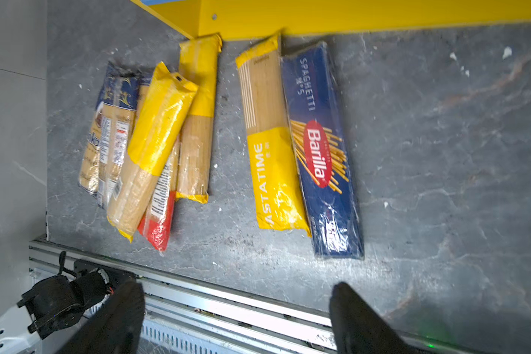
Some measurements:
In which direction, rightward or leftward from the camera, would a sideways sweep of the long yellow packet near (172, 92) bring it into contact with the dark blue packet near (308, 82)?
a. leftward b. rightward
b
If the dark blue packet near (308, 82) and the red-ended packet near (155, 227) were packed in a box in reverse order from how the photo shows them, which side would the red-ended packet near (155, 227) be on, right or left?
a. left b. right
b
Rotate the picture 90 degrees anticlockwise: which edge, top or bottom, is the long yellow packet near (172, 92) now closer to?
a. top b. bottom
b
